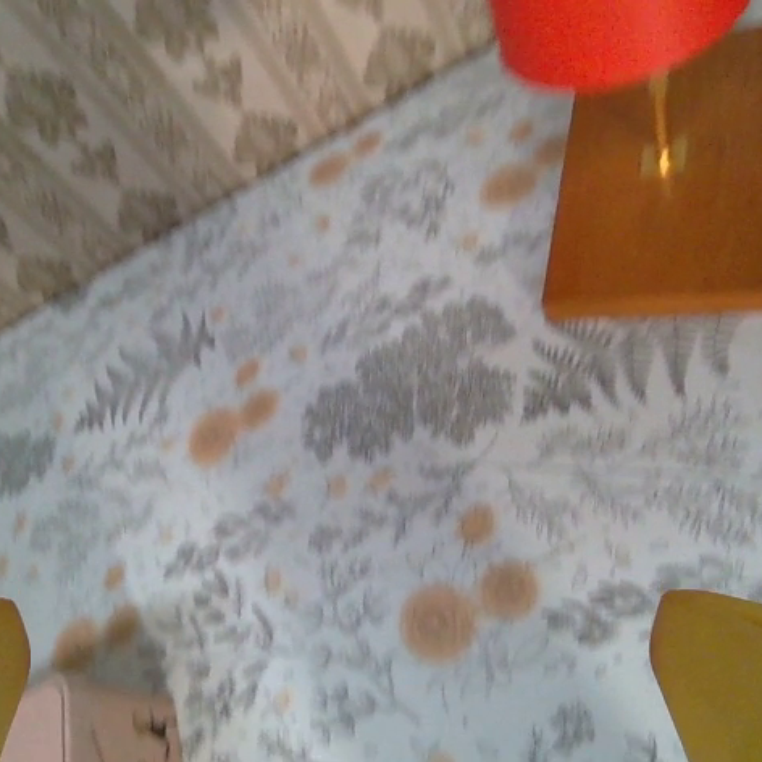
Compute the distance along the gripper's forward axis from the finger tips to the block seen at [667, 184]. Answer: 0.314 meters
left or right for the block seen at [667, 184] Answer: Right
